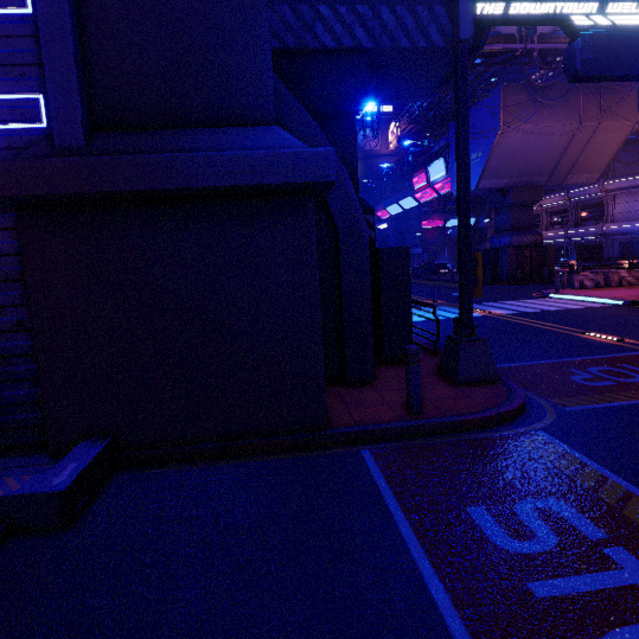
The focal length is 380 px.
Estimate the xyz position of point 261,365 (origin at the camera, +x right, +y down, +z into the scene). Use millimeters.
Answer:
(-840, 651, 5415)

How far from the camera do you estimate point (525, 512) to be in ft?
13.1

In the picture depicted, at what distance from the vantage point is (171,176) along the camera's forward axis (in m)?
4.64

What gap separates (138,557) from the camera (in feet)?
11.8

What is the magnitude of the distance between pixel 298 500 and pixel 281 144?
14.8ft

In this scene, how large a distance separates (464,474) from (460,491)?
0.36 m

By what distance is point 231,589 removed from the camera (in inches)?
126

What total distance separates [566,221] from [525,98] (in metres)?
26.5

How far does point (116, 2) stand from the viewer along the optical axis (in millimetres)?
4887

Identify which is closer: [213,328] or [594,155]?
[213,328]

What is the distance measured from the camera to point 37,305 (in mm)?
4897

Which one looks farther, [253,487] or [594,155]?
[594,155]

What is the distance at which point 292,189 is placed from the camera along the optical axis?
16.3 ft

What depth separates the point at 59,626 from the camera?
115 inches

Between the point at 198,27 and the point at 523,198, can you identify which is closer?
the point at 198,27

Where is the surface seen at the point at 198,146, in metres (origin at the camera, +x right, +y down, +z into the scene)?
(-1.64, -2.35, 4.97)

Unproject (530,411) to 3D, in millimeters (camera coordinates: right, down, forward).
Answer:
(3436, 1498, 6420)

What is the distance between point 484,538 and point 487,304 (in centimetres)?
1782

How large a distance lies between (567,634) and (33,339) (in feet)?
21.6

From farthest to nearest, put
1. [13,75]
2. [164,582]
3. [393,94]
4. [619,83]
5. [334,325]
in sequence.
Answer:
[619,83] → [393,94] → [334,325] → [13,75] → [164,582]

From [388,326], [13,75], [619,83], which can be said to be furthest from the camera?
[619,83]

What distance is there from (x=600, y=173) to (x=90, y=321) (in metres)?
37.3

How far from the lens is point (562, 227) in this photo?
48891mm
